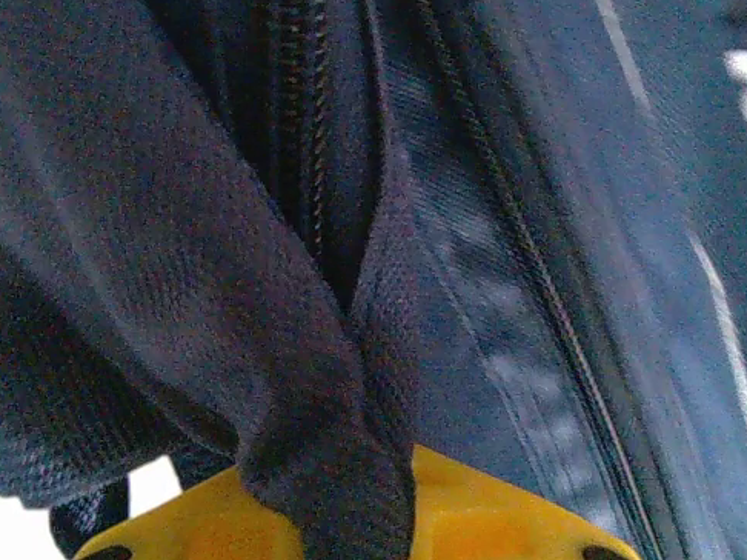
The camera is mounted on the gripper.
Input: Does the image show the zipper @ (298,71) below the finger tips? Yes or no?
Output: no
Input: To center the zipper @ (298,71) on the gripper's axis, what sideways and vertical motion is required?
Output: 0.2in to the left, then 2.3in up
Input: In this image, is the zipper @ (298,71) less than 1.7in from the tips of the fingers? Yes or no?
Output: no
